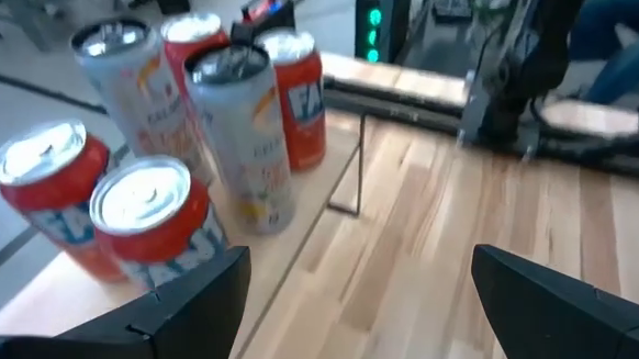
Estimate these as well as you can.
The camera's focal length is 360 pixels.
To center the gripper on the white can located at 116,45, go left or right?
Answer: left
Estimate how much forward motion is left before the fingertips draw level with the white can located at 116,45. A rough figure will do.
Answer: 17 centimetres
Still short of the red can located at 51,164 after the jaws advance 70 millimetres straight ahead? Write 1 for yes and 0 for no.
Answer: 1
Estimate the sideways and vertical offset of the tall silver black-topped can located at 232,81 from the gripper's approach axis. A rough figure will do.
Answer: 7 centimetres left and 5 centimetres up
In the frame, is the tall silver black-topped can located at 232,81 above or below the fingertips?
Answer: above
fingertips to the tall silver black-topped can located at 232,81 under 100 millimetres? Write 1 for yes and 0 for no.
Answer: 0
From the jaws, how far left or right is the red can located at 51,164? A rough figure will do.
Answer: 18 centimetres left
